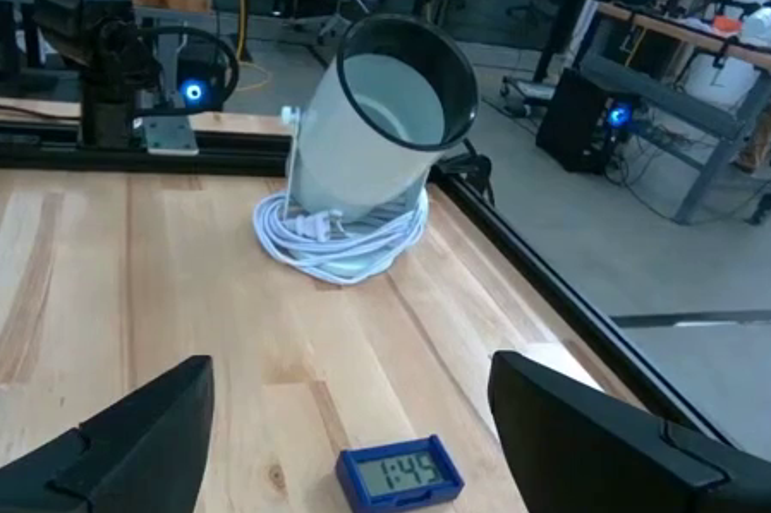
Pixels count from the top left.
What lateral direction in this image must the tilted white cup travel to become aligned with the gripper?
Left

Is the straight-line distance between the gripper's fingertips and the small blue clock at most 0.28 m?
Yes

Considering only down and up in the image, which one brings the gripper closer to the tilted white cup?
Up

